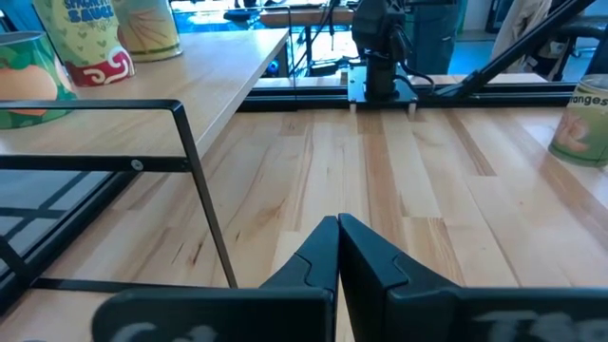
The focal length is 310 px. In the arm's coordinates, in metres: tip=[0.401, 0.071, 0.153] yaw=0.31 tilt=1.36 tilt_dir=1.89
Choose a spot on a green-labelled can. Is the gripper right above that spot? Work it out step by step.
Green-labelled can: at (579, 143)
Where the gripper would land: below the picture
Offset right in the picture ≈ 0.327 m
Offset up in the picture ≈ 0.265 m
Picture right, in the arm's axes = (cos(yaw), sin(yaw)) = (cos(0.31), sin(0.31)) = (0.952, 0.305)
Picture up, in the arm's axes = (-sin(yaw), cos(yaw)) = (-0.305, 0.952)
Move = offset right × picture right + offset up × picture up = 0.327 × (0.952, 0.305) + 0.265 × (-0.305, 0.952) = (0.230, 0.352) m
Target = tip + move = (0.401, 0.071) + (0.230, 0.352) = (0.631, 0.423) m
Length of the move = √(0.230² + 0.352²) = 0.420 m
Lined up (within 0.02 m)? 0.420 ≥ 0.02, so no
